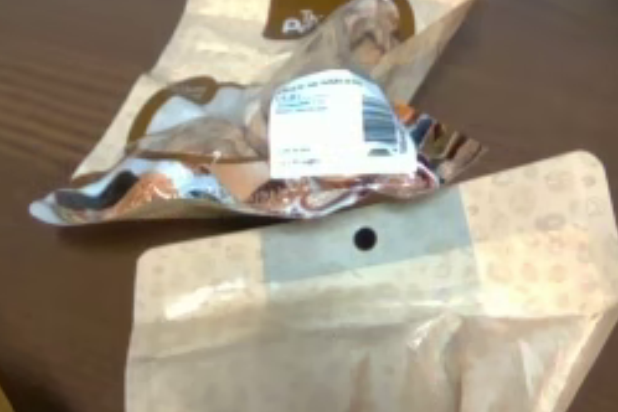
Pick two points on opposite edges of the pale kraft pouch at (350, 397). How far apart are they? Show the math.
Actual size: about 12.4 cm
Edge pixels: (127, 397), (572, 397)
Apparent size = 572 - 127 = 445 px
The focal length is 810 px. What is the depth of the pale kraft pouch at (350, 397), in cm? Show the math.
Depth = focal length * actual size / apparent size = 810 * 12.4 / 445 = 22.6 cm
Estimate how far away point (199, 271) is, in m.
0.274
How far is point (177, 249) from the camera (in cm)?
28.2
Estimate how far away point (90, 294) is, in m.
0.277
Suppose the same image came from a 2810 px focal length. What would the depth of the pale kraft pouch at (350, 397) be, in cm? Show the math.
Depth = focal length * actual size / apparent size = 2810 * 12.4 / 445 = 78.3 cm
